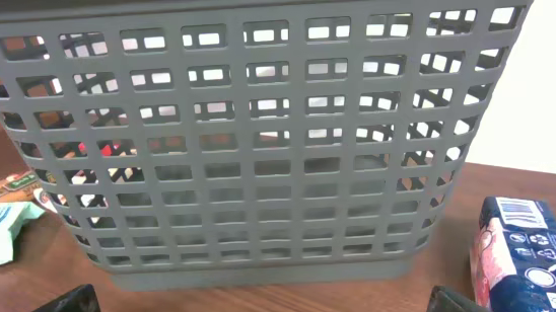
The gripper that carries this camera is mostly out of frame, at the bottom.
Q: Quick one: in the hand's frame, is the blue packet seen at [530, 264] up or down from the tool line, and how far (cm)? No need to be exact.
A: down: 8 cm
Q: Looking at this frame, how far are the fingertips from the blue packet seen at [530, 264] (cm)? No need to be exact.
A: 25 cm
